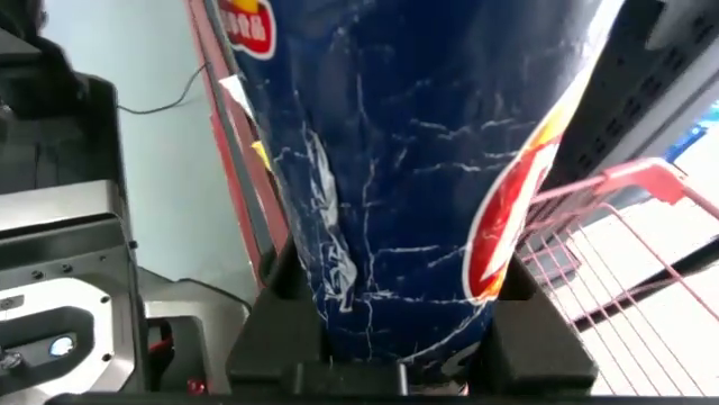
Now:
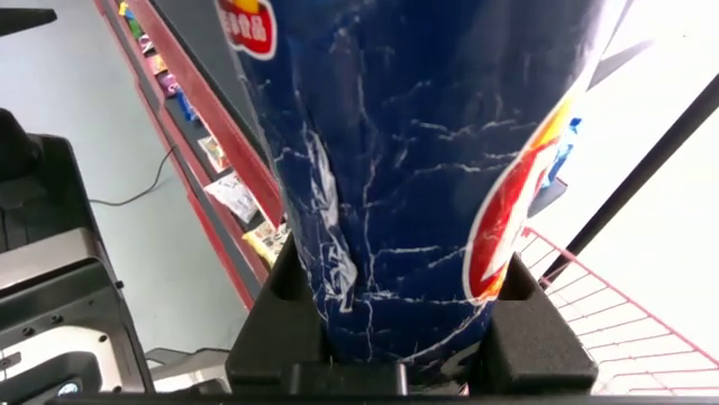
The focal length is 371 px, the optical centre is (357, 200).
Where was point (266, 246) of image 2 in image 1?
hidden
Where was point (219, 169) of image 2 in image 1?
hidden
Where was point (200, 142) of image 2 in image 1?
hidden
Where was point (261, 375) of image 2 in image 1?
on the gripper
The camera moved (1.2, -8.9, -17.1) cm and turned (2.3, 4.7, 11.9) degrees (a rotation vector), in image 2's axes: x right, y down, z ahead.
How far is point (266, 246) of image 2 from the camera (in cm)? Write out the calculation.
In image 1: hidden, so can't triangulate
Depth by eye ≈ 66.6 cm
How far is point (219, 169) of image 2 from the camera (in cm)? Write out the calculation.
In image 1: hidden, so can't triangulate
Depth by eye ≈ 78.3 cm
